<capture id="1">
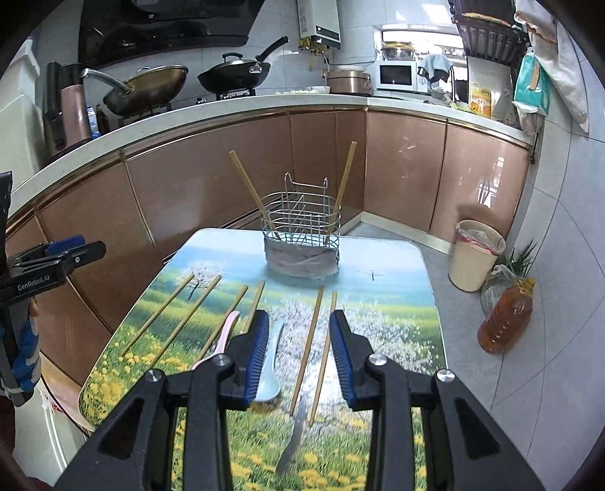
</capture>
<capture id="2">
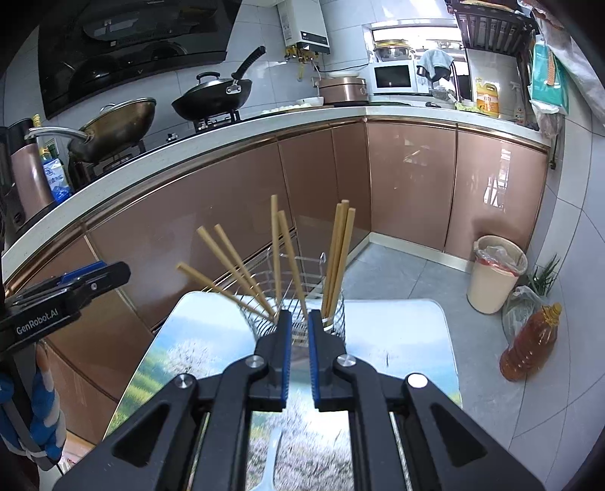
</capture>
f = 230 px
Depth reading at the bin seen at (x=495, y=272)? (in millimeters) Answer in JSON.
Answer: {"value_mm": 652}
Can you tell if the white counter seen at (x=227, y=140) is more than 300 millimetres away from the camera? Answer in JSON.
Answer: {"value": true}
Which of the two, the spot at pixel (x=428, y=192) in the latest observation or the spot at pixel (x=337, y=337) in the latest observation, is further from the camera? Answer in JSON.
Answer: {"value": "spot at pixel (x=428, y=192) in the latest observation"}
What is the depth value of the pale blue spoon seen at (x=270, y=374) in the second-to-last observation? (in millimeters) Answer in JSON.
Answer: {"value_mm": 281}
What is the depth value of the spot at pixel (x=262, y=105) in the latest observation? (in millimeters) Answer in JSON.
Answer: {"value_mm": 1135}
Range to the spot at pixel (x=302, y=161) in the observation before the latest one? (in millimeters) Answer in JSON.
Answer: {"value_mm": 852}
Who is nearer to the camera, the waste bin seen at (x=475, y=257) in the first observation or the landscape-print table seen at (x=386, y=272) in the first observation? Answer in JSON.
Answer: {"value": "landscape-print table"}
